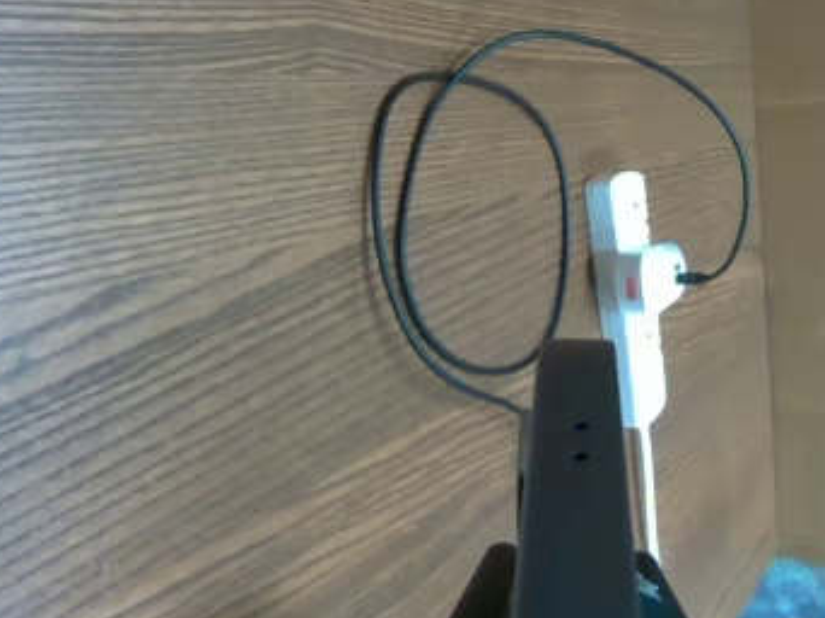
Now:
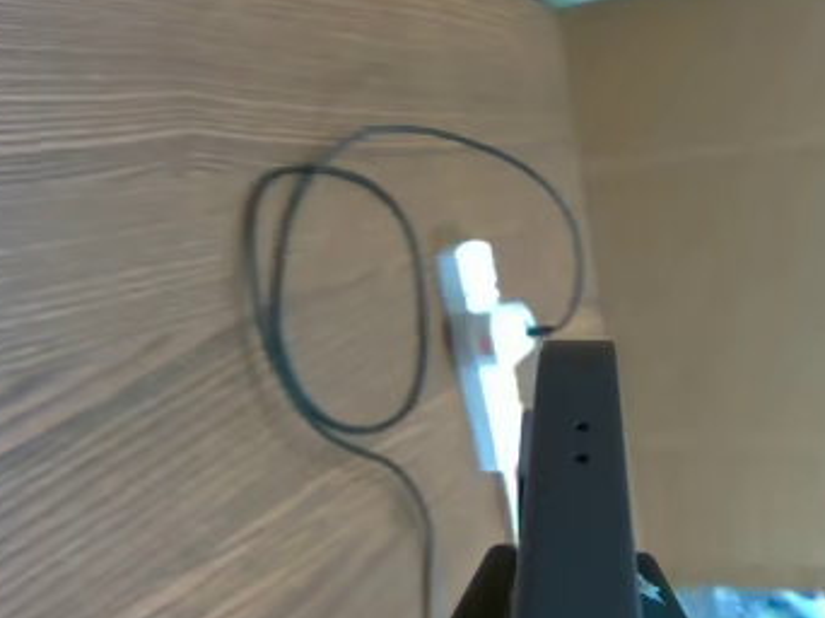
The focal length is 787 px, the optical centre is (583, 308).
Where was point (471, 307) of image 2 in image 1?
[619, 245]
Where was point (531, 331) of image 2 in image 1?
[681, 278]
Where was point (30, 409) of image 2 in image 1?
[118, 320]
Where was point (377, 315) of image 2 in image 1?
[513, 244]
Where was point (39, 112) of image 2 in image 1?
out of view
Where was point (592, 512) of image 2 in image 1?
on the gripper
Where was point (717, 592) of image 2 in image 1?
out of view
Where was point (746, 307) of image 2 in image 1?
out of view
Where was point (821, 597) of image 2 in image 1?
out of view
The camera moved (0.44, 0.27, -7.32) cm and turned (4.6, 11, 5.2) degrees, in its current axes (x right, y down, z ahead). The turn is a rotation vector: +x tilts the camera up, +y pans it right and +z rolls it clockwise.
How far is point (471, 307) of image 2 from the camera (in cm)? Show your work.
Same point in image 1: (619, 245)
Lens distortion: small
Corrected for the turn = (619, 245) rotated by (-4.6, -11, -5.2) degrees = (464, 312)
Parallax in x = 464 - 471 = -7 px, too small to triangulate
Depth by eye ~ 67.2 cm
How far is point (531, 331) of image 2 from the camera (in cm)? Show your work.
Same point in image 1: (681, 278)
Lens distortion: small
Corrected for the turn = (681, 278) rotated by (-4.6, -11, -5.2) degrees = (529, 339)
Parallax in y = 339 - 331 = 8 px, too small to triangulate
Depth by eye ~ 69.2 cm
